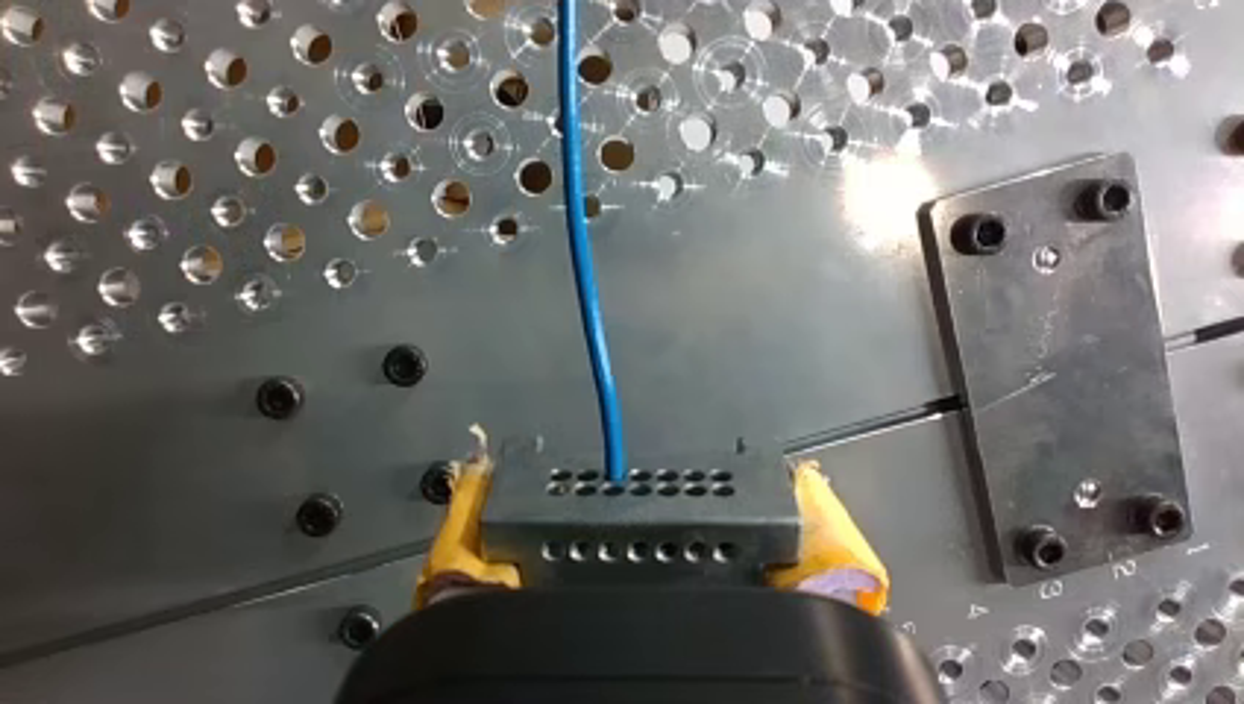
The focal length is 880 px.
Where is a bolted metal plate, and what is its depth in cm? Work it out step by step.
Location: (1066, 365)
Endpoints: (1022, 174), (1100, 562)
Size in the image = √((1100 − 1022)² + (562 − 174)²) = 396 px
Actual size ≈ 10.0 cm
Depth = focal length × actual size / size in the image = 880 × 10.0 / 396 = 22.2 cm
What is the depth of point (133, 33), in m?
0.197
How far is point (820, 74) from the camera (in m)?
0.206
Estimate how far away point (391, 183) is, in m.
0.206
